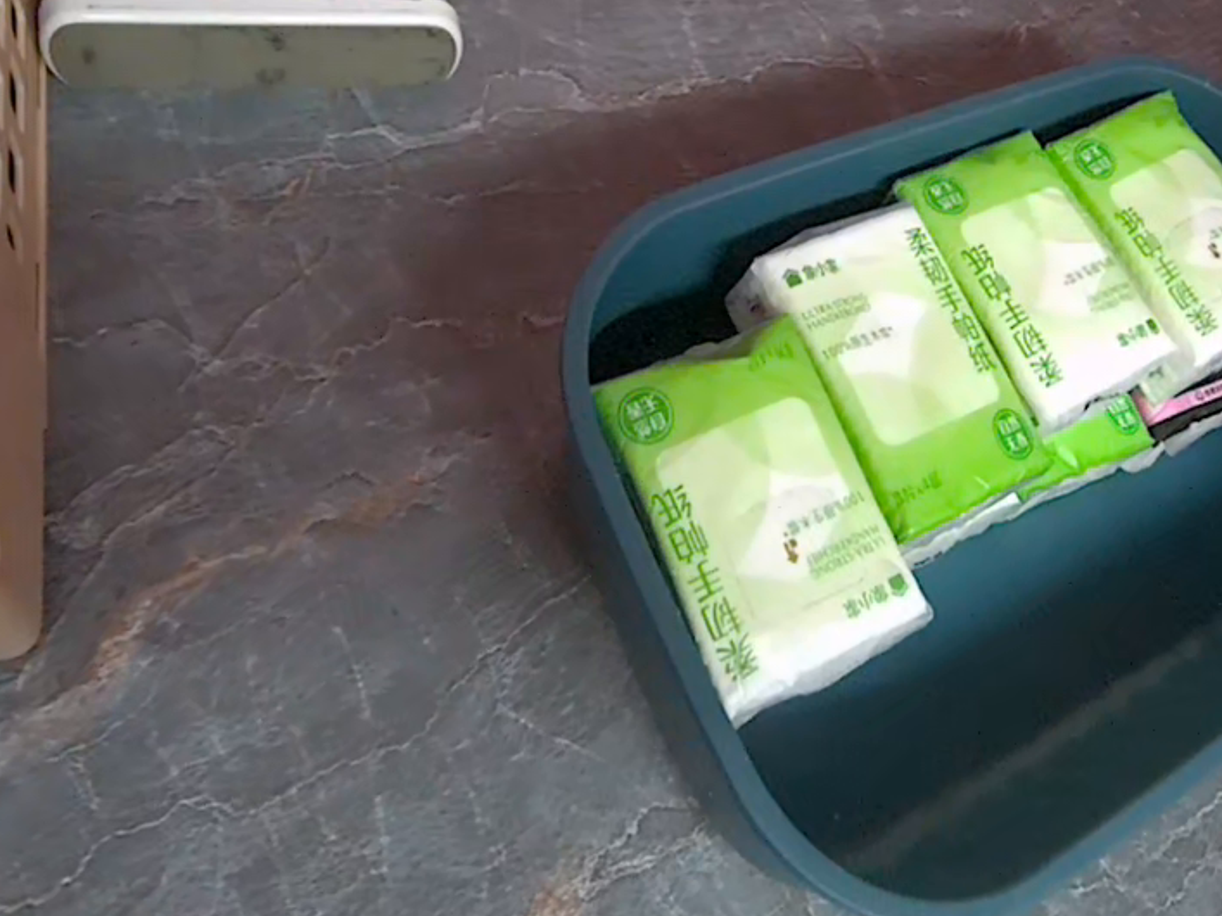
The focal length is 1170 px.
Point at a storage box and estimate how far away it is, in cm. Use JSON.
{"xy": [1157, 617], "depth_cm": 34.4}
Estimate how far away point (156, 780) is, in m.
0.25
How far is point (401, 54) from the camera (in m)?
0.33
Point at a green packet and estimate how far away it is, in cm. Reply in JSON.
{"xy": [799, 595], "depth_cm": 24.8}
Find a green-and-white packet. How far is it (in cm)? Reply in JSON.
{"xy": [1053, 292], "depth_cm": 30.9}
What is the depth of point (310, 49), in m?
0.32
